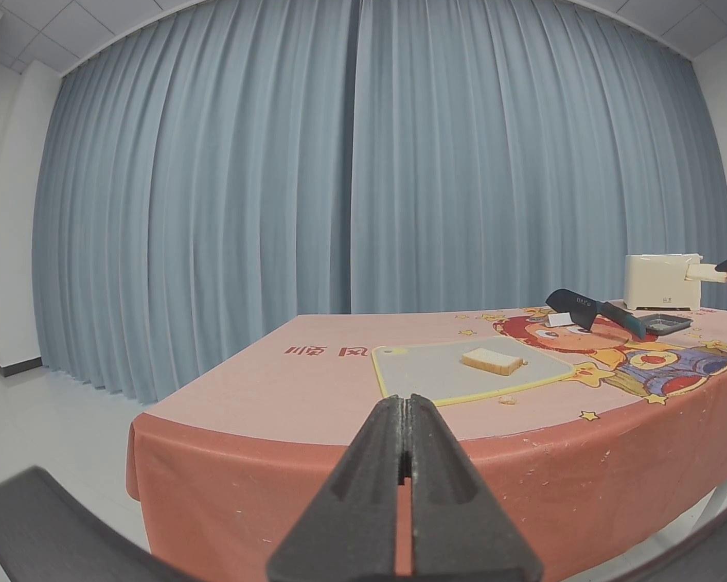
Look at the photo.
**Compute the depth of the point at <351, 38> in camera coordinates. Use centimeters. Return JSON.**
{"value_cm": 113.1}

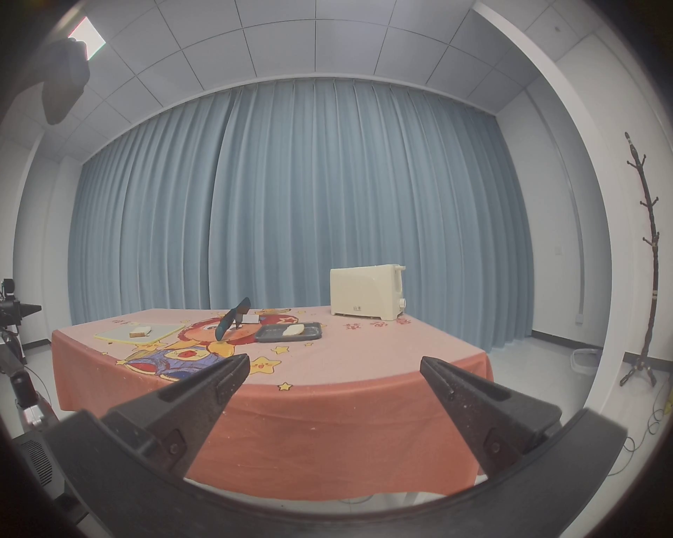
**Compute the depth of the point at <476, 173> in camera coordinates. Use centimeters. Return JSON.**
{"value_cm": 138.7}

